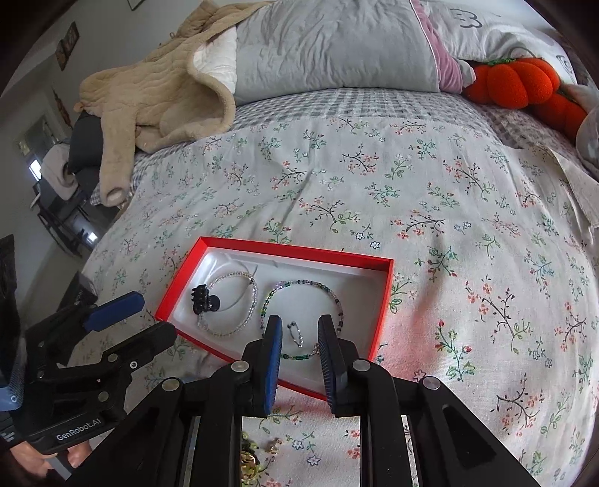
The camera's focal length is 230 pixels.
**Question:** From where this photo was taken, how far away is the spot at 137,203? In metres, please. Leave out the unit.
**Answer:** 0.502

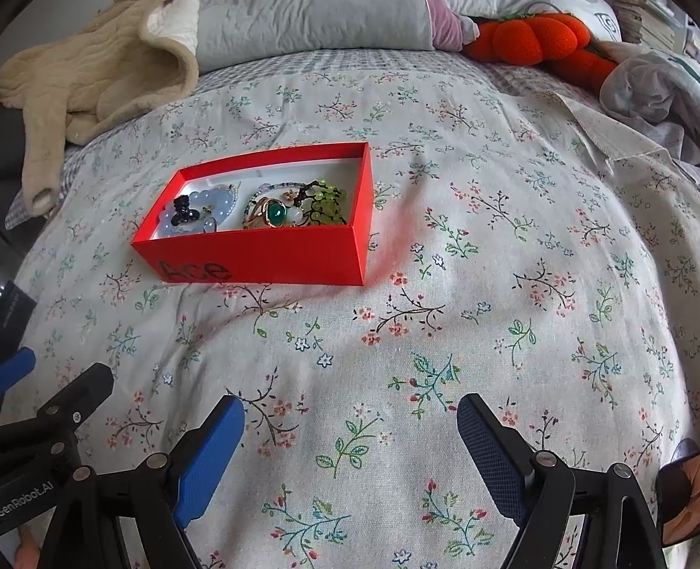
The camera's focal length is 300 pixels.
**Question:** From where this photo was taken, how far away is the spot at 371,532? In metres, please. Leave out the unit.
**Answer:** 0.115

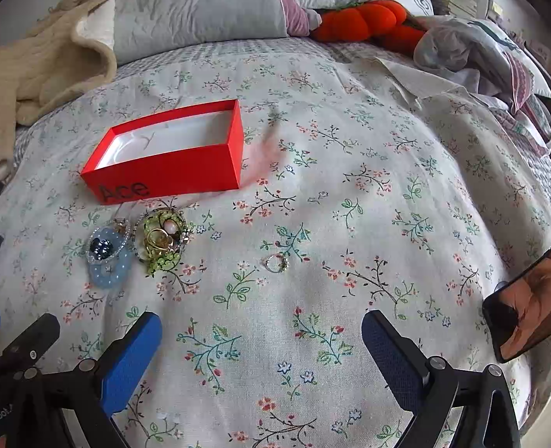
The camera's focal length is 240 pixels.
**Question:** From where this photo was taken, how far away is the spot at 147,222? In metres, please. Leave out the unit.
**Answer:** 0.205

